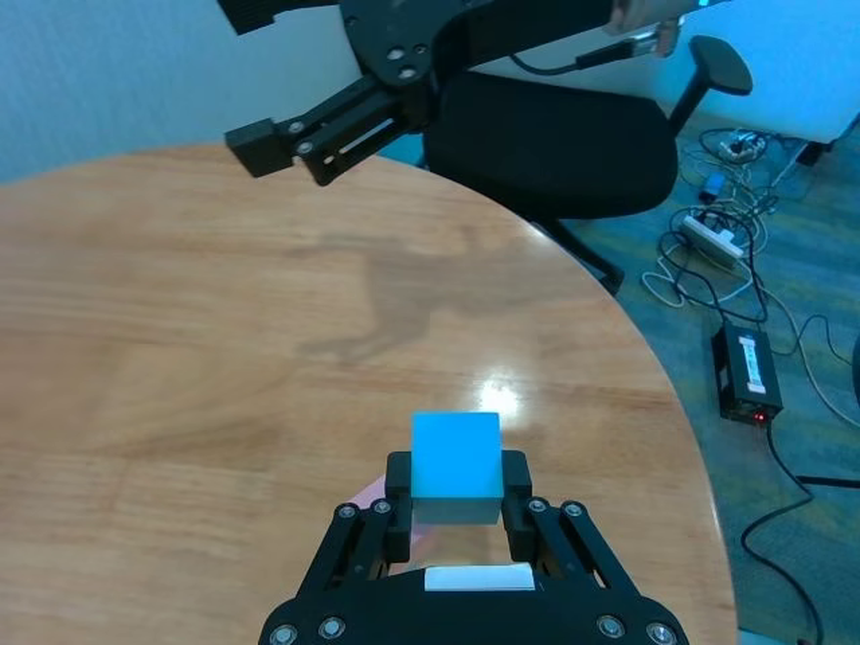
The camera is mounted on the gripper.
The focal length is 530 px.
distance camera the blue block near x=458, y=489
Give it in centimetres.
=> around 17 centimetres
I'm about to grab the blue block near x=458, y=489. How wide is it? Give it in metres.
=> around 0.03 metres
